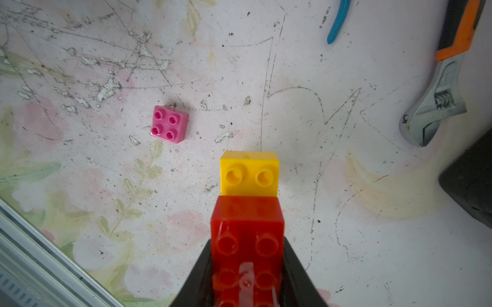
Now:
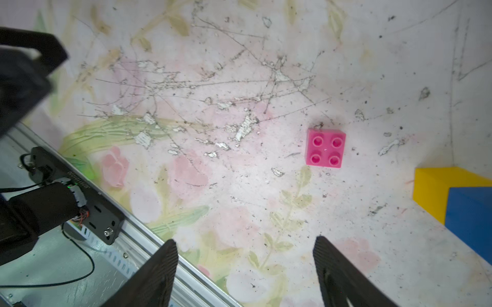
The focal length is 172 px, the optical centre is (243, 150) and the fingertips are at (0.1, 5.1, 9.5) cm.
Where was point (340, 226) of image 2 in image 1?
[183, 199]
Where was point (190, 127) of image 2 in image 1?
[48, 73]
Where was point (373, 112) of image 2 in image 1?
[214, 106]
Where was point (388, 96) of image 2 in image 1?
[225, 95]
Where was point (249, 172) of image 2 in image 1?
[107, 135]
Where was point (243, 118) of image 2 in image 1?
[107, 79]
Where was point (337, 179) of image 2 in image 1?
[184, 157]
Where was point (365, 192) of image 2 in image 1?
[203, 171]
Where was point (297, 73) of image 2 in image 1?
[159, 53]
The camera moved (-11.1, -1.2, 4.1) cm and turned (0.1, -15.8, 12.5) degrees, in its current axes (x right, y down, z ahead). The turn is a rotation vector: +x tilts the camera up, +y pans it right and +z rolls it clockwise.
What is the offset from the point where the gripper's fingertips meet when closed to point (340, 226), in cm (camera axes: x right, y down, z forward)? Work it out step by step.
In image 1: (183, 199)
Lens distortion: small
Without the rotation = (183, 199) rotated by (-0.1, 15.8, -12.5) degrees = (244, 203)
Shift in x = 244 - 340 = -96 px
Pixels from centre = 244 - 243 = 1 px
Depth = (focal length * move right - pixels from centre * move ahead) / shift = (172 * (-11.1) - 1 * 4.1) / (-96) = (-1909.2 - 4.1) / (-96) = -1913.3 / (-96) = 19.9 cm
Right of the camera ~ 11.2 cm
Down from the camera ~ 8.2 cm
Offset = (right, down, depth) - fingertips = (11.2, 8.2, 19.9) - (0.1, 5.1, 9.5) = (11.1, 3.1, 10.4) cm
If I closed now, would that point be between the fingertips? no
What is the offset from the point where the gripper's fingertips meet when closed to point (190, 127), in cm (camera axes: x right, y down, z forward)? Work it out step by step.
In image 1: (48, 73)
Lens distortion: small
Without the rotation = (48, 73) rotated by (-0.1, 15.8, -12.5) degrees = (124, 120)
Shift in x = 124 - 190 = -66 px
Pixels from centre = 124 - 243 = -119 px
Depth = (focal length * move right - pixels from centre * move ahead) / shift = (172 * (-11.1) - (-119) * 4.1) / (-66) = (-1909.2 - (-487.9)) / (-66) = -1421.3 / (-66) = 21.5 cm
Right of the camera ~ -6.6 cm
Down from the camera ~ -2.6 cm
Offset = (right, down, depth) - fingertips = (-6.6, -2.6, 21.5) - (0.1, 5.1, 9.5) = (-6.7, -7.7, 12.0) cm
If I closed now, would that point be between the fingertips? no
